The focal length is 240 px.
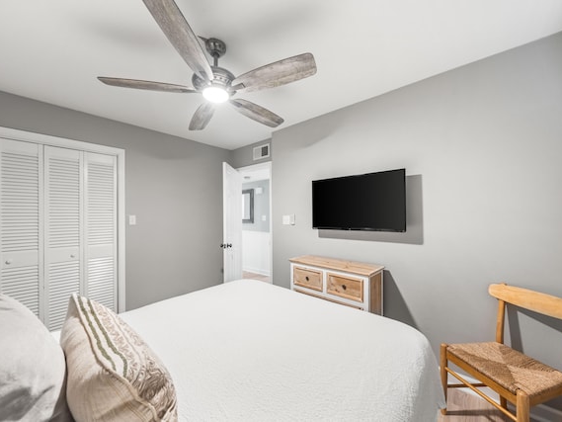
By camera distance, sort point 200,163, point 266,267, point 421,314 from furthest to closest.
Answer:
point 266,267
point 200,163
point 421,314

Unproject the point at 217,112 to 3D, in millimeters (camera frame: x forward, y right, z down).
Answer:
(2642, -709, -1097)

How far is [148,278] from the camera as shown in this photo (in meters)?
3.11

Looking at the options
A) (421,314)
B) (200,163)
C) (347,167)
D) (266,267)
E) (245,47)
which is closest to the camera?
(245,47)

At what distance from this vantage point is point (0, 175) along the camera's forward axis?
215cm

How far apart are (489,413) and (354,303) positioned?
1.06 metres

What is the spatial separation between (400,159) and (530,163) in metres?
0.83

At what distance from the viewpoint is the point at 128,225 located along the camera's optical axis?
2.97 meters

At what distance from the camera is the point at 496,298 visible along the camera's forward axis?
5.93 ft

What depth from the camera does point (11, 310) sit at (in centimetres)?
73

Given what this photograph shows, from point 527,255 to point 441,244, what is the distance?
49 centimetres

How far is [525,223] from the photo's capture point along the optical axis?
168 centimetres

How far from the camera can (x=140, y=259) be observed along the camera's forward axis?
10.0 feet

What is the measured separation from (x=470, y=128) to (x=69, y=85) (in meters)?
3.37

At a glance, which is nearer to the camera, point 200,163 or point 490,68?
point 490,68

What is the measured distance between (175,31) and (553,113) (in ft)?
7.56

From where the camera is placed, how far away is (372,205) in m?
2.31

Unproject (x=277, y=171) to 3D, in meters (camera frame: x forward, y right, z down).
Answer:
(3.22, -0.06, -0.53)

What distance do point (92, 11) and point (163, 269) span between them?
2.79m

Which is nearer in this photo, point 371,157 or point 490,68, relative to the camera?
point 490,68

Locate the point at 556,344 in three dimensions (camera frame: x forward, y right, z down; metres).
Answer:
(1.59, 1.76, 0.85)

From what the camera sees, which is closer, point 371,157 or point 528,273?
point 528,273

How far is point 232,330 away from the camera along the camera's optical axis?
130 cm
